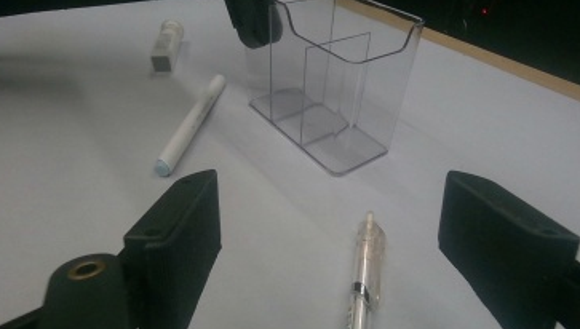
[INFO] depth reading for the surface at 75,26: 451 mm
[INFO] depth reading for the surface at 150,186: 236 mm
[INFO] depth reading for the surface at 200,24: 481 mm
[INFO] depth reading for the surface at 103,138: 273 mm
